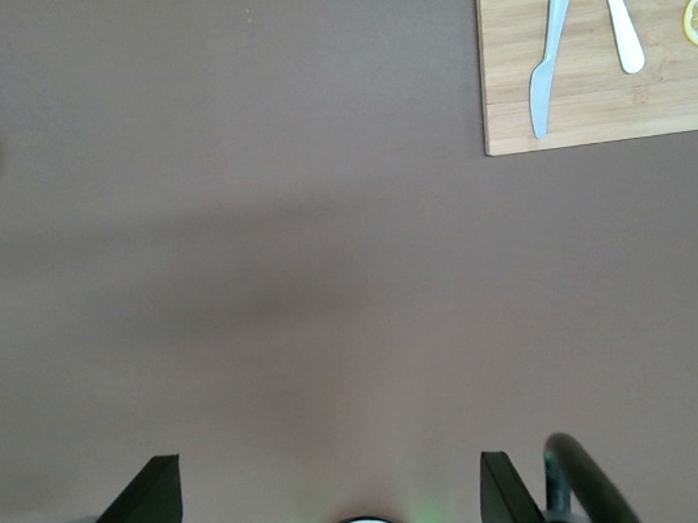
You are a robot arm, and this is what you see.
distance from camera to the spot at pixel (327, 157)? 57.6 cm.
Need depth of the spot at pixel (478, 55) from the camera. 54.5 cm.
What distance separates the spot at pixel (680, 119) from the camera? 55.4 cm.
distance camera the spot at pixel (567, 13) 52.7 cm.
At what distance from the camera does the spot at pixel (206, 342) appear? 63.6 cm.
distance camera the spot at pixel (404, 513) 70.5 cm.
How far away does the spot at pixel (609, 445) sit from the point where this was shot? 67.3 cm.
